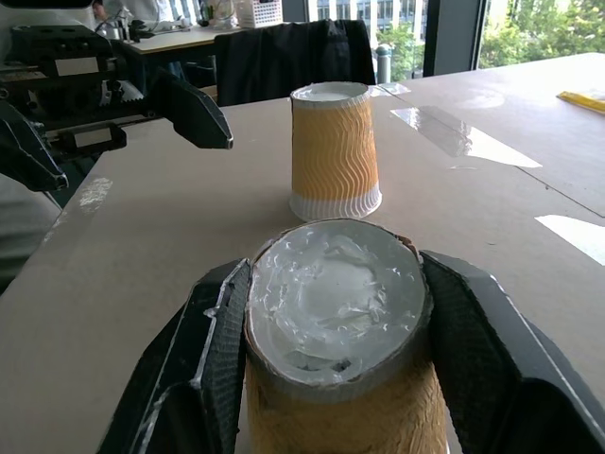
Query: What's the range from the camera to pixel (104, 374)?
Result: about 19.0 centimeters
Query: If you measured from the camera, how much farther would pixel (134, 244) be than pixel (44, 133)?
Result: about 9.5 centimeters
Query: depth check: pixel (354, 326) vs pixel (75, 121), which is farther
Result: pixel (75, 121)
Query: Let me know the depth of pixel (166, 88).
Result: about 20.2 centimeters
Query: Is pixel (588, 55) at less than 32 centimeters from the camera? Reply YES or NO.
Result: NO
